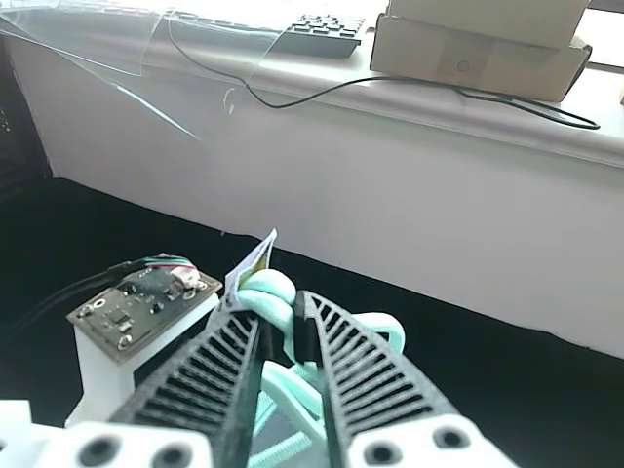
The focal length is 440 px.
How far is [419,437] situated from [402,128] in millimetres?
438

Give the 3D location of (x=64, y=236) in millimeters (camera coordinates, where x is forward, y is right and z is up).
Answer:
(704, -415, -3)

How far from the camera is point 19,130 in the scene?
76.5 centimetres

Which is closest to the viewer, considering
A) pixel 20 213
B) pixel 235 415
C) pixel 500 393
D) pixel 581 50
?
pixel 235 415

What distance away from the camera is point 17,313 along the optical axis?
56.8 centimetres

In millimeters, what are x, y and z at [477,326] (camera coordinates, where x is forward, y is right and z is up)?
(590, 204, -123)

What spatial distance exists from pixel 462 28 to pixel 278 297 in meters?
0.351

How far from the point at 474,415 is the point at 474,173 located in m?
0.265

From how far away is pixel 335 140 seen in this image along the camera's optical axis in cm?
52.5

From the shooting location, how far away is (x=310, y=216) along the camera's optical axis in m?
0.616

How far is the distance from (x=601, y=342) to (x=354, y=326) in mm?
569

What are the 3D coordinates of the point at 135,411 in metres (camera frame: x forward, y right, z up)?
(0.085, -0.036, -0.034)

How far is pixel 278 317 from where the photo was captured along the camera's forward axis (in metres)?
0.126

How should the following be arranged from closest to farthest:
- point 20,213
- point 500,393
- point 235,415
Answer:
point 235,415 → point 500,393 → point 20,213

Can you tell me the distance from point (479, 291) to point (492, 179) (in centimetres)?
17.0

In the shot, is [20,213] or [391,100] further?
[20,213]

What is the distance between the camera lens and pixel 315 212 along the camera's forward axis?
608 mm

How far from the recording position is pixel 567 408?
1.629 feet

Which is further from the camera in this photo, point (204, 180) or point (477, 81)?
point (204, 180)

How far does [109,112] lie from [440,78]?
482mm

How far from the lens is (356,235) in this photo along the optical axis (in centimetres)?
60.5

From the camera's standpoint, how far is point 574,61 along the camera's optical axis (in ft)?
1.230

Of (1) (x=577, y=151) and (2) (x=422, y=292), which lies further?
(2) (x=422, y=292)
